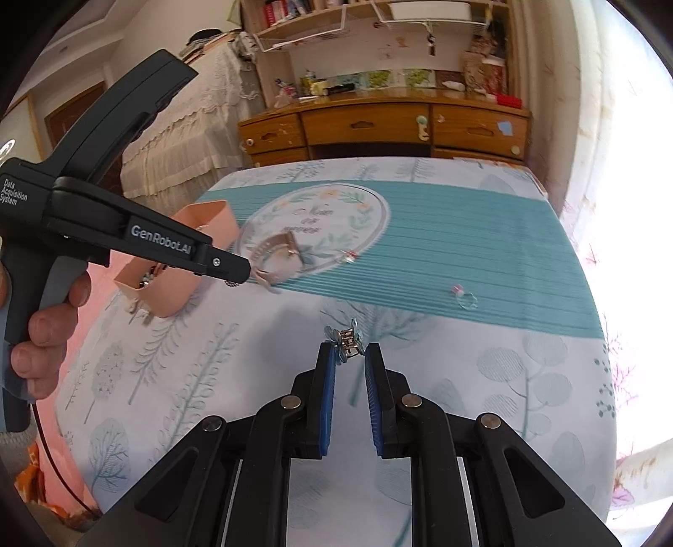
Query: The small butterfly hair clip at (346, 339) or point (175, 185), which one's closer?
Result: small butterfly hair clip at (346, 339)
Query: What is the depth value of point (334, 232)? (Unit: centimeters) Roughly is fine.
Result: 26
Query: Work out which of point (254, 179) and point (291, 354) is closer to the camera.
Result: point (291, 354)
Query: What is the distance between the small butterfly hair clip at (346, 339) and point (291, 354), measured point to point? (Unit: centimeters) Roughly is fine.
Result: 6
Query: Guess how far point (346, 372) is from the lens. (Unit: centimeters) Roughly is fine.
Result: 18
